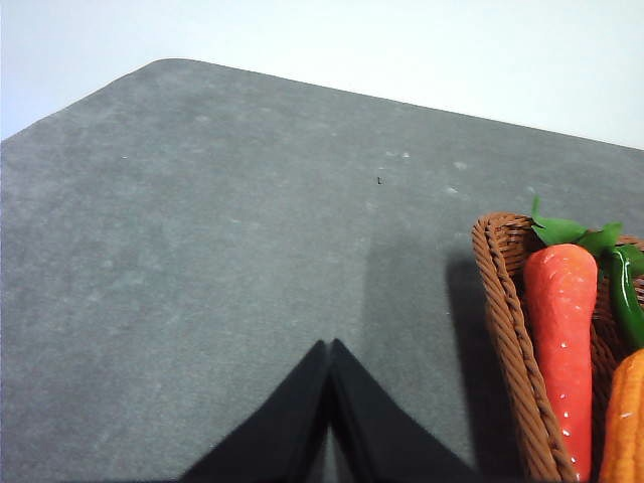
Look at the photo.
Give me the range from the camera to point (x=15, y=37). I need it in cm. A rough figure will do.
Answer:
74
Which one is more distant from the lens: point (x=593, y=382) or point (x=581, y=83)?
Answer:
point (x=581, y=83)
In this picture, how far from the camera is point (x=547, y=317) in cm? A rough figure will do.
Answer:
26
